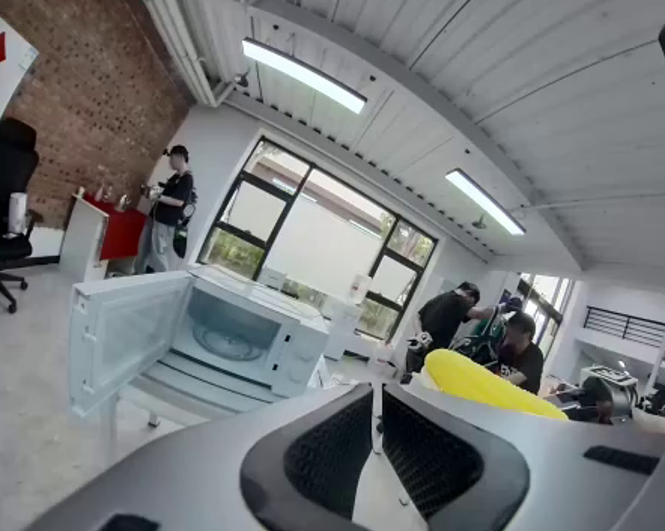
Operator: Estimate the real-world distance between the point at 297,212 and the microwave at 236,322.
Robot: 3.06m
Operator: what depth is the point at 369,292 at
Robot: 4.03m
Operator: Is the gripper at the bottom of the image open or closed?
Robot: Nearly closed, with a narrow gap
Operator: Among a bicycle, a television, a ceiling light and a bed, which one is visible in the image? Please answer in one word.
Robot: Light
Operator: Tell me which of the point at 297,212 and the microwave at 236,322 is more distant from the lens.
Robot: the point at 297,212
Operator: The point at 423,109 or the point at 304,133, which one's closer?
Robot: the point at 423,109
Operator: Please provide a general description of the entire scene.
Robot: The image shows a bright indoor workspace with a brick wall, large windows and a white corrugated ceiling fitted with strip lights. A white microwave with its door open stands in front of the camera, and a bright yellow object lies to its right. Several people in dark shirts are in the background, one near a red and white counter on the left and others gathered around equipment on the right.
